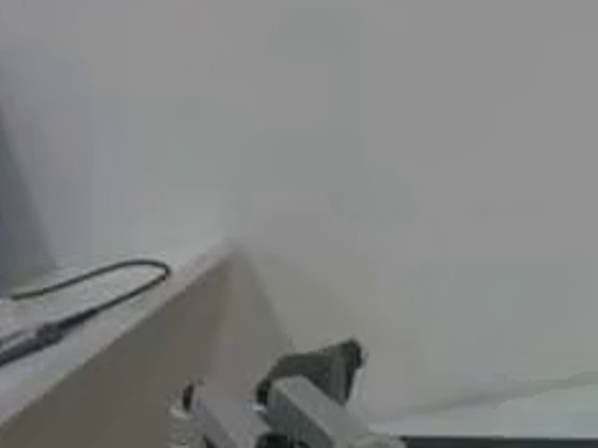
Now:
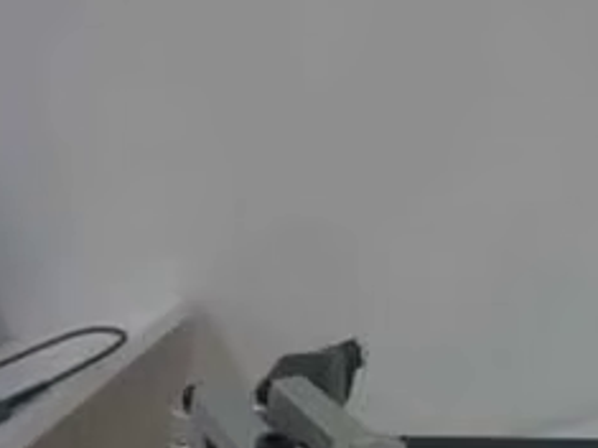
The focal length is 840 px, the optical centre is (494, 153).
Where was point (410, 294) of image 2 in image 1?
[445, 245]
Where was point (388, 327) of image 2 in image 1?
[420, 276]
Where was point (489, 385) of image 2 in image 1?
[517, 339]
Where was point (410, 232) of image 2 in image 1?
[448, 185]
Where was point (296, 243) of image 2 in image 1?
[335, 189]
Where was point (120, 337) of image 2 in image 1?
[164, 270]
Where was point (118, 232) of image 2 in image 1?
[162, 170]
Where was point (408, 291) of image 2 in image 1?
[442, 242]
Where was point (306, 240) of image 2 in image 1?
[345, 187]
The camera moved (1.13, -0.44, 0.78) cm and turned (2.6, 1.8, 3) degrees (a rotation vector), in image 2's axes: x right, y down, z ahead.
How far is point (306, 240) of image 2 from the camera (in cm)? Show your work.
In image 1: (345, 187)
Lens distortion: small
Corrected for the turn = (345, 187) rotated by (-2.6, -1.8, -3) degrees = (320, 234)
Shift in x = 320 - 306 = 14 px
Pixels from centre = 320 - 494 = -174 px
Depth = (focal length * move right - pixels from centre * move ahead) / shift = (840 * 1.13 - (-174) * 0.78) / 14 = (949.2 - (-135.72)) / 14 = 1084.92 / 14 = 77.5 cm
